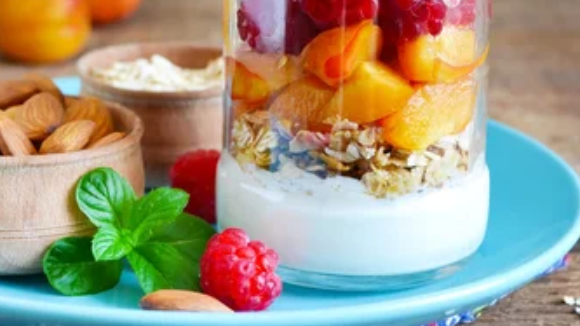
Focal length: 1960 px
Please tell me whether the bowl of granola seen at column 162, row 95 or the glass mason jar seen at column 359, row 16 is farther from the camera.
The bowl of granola sits farther back.
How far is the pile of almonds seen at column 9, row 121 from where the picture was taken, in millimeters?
Depth: 537 mm.
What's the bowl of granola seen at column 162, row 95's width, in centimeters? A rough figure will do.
5 cm
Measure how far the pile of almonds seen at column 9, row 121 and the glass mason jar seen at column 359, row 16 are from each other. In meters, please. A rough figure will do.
0.10 m
